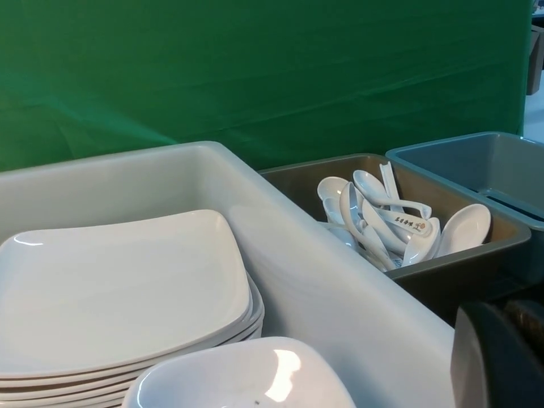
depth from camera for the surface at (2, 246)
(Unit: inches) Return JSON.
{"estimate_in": 21.1}
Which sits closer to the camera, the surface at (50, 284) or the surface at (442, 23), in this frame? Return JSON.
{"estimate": "surface at (50, 284)"}
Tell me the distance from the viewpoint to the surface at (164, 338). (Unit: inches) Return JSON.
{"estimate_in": 15.9}
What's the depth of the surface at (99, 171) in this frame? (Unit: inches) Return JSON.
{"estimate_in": 23.0}
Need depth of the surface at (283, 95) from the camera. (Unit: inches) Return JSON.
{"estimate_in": 26.6}
